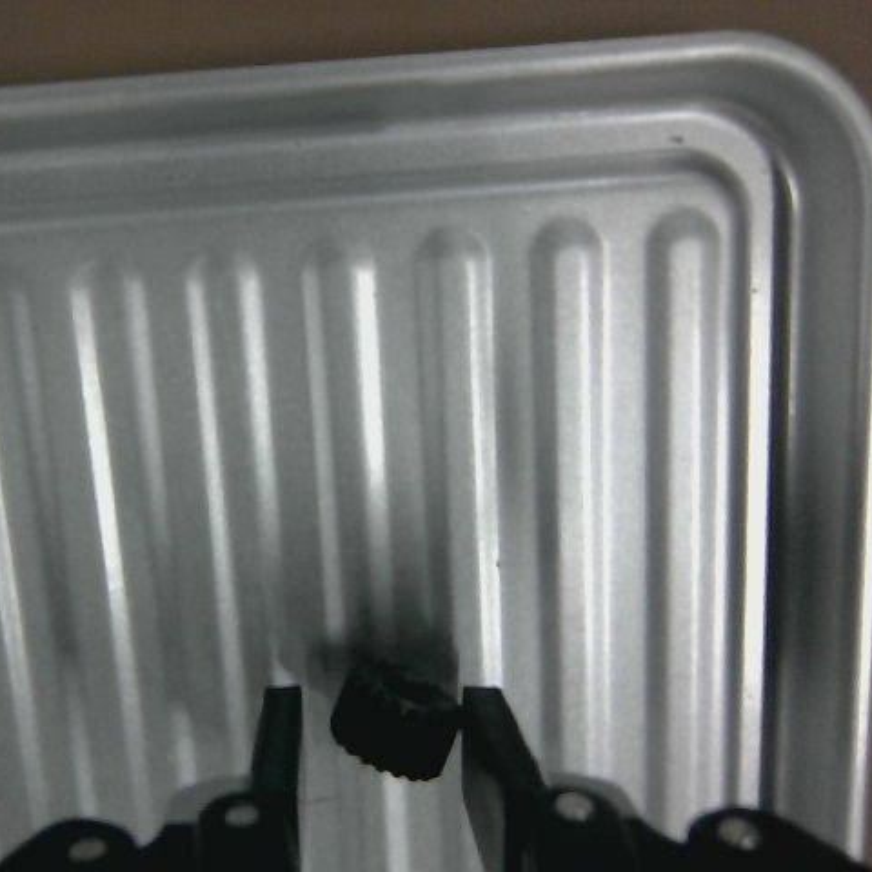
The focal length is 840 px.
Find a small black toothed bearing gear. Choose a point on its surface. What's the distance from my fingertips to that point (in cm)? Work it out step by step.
Where the fingertips would meet: at (378, 740), depth ≈ 16.0 cm
Small black toothed bearing gear: at (395, 718), depth ≈ 14.7 cm
Forward = object depth - fingertip depth = 14.7 - 16.0 = -1.3 cm
Right of the fingertips ≈ 0.2 cm
Down from the fingertips ≈ -0.9 cm
Straight-line distance = √(forward² + right² + down²) = √((-1.3)² + 0.2² + (-0.9)²) = 1.6 cm
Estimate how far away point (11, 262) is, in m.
0.150
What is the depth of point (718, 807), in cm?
17.0
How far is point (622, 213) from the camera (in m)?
0.150
